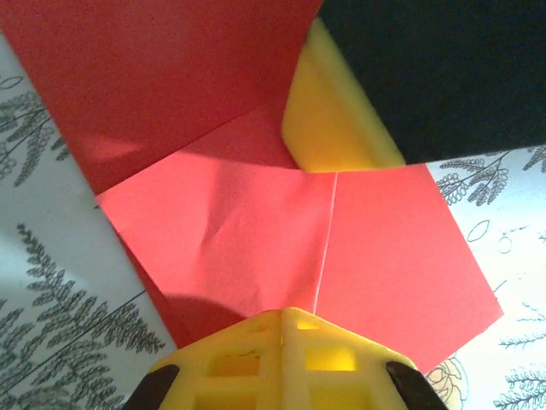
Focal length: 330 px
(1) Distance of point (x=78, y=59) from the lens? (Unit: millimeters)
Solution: Somewhere near 96 millimeters.
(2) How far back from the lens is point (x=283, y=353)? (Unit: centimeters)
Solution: It's 6.8 centimeters away.
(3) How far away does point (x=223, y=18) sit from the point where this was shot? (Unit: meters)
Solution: I'd estimate 0.106 meters.
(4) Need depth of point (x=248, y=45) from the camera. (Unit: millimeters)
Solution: Point (x=248, y=45) sits about 106 millimeters away.
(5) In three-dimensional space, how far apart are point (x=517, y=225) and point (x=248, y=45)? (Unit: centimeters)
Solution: Close to 11.2 centimeters.
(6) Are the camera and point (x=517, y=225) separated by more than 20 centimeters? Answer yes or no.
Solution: no
